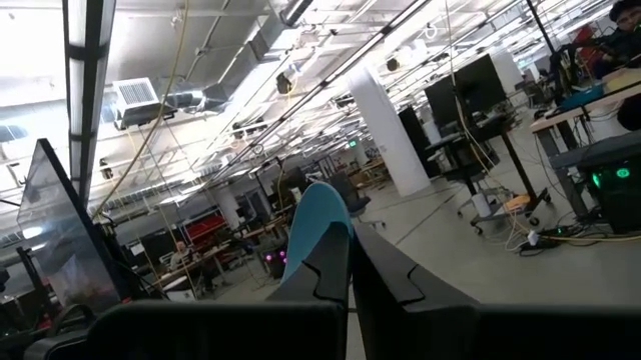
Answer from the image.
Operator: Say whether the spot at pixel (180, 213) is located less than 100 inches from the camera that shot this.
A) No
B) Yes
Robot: A)
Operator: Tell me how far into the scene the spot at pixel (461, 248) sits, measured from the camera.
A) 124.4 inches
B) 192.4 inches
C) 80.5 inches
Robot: A)
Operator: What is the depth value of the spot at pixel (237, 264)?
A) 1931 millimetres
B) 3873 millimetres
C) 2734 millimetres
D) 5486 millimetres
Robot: D)
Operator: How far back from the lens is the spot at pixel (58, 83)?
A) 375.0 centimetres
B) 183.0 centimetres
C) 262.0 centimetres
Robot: C)
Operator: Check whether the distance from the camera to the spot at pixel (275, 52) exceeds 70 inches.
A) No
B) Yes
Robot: B)
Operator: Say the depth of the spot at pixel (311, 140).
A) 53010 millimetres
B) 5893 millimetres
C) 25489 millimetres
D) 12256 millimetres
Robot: B)
